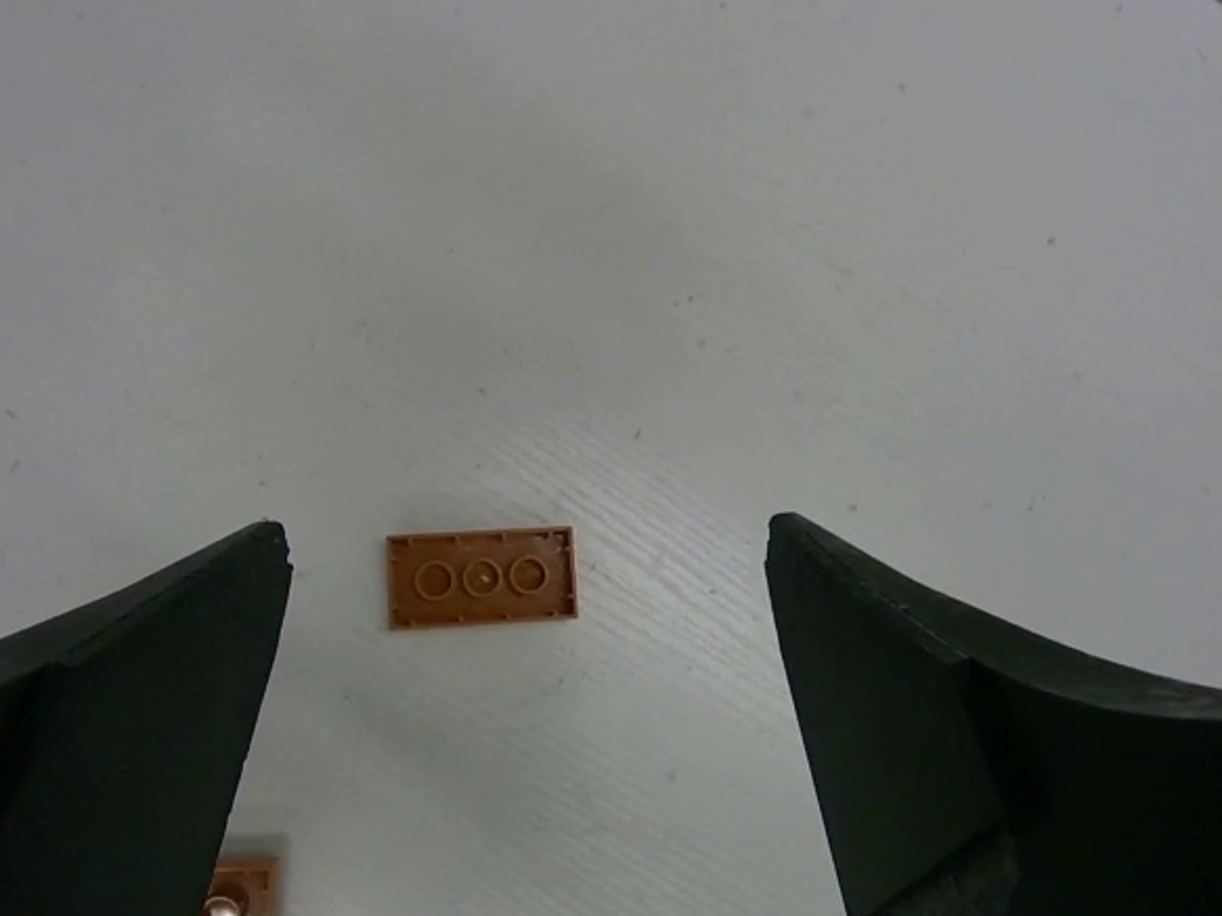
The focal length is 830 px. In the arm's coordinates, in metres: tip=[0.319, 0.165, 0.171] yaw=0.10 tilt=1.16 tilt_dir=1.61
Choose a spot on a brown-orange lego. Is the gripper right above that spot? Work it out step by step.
Brown-orange lego: at (455, 579)
Where the gripper would land: (492, 599)
Error right in the picture: about -0.012 m
Error up in the picture: about 0.007 m
Picture right, in the arm's axes = (cos(yaw), sin(yaw)) = (cos(0.10), sin(0.10)) = (0.995, 0.100)
Picture up, in the arm's axes = (-sin(yaw), cos(yaw)) = (-0.100, 0.995)
Move = error right * picture right + error up * picture up = -0.012 * (0.995, 0.100) + 0.007 * (-0.100, 0.995) = (-0.013, 0.006) m
Goal = tip + move = (0.319, 0.165) + (-0.013, 0.006) = (0.306, 0.171) m
Distance to move = sqrt((-0.013)^2 + 0.006^2) = 0.014 m
Lined up (within 0.02 m)? 0.014 < 0.02, so yes
